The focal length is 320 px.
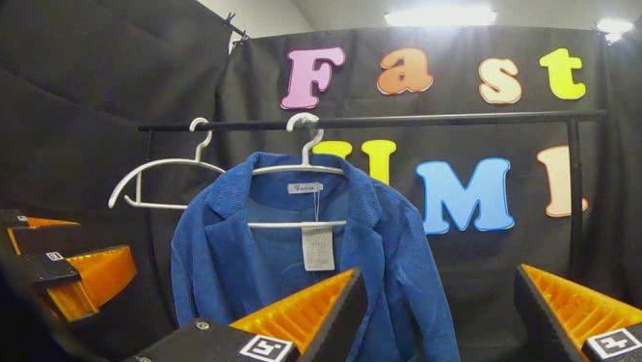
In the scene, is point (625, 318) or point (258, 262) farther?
point (258, 262)

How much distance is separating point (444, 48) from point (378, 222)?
3.376ft

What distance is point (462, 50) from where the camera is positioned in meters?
1.094

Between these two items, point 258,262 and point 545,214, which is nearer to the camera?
point 258,262

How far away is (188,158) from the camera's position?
1225 mm

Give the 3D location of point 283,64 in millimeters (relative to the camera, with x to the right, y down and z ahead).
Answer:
(-203, -586, 1339)

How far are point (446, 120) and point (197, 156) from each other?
1.560 feet

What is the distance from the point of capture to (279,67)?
4.396ft

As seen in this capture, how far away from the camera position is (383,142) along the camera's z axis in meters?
1.124

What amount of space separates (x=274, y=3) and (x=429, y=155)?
2353 mm

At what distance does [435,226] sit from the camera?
103.9 centimetres

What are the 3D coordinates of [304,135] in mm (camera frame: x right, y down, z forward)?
(-69, -195, 1202)

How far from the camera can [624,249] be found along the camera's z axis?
0.686 meters

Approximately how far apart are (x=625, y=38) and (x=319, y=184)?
1.292m

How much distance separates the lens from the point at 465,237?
99.4 centimetres

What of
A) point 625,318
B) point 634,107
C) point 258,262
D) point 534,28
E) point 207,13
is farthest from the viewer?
point 207,13

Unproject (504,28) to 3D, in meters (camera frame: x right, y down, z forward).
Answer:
(0.780, -0.777, 1.037)

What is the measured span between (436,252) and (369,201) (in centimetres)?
67.3

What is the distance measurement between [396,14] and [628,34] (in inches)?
87.18

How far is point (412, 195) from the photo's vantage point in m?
1.075

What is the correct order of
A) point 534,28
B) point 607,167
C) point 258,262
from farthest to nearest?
point 534,28
point 607,167
point 258,262

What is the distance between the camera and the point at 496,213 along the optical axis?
0.965 m

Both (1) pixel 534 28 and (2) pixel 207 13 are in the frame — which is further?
(2) pixel 207 13
